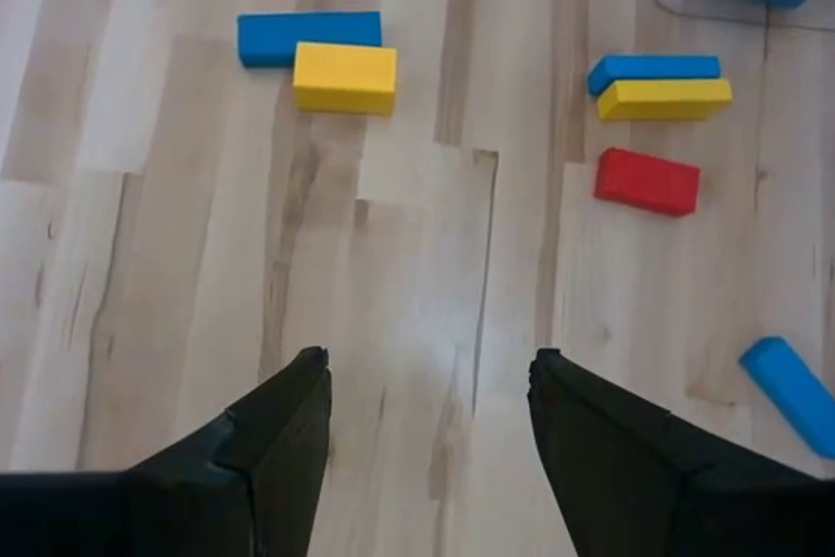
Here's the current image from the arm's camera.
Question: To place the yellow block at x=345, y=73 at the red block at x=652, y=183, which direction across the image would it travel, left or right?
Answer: right

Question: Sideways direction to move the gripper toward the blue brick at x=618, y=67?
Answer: right

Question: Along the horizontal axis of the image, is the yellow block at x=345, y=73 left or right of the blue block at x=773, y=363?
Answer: left

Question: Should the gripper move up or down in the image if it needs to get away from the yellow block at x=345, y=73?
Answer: down

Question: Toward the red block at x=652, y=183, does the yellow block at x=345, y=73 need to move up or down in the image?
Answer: down

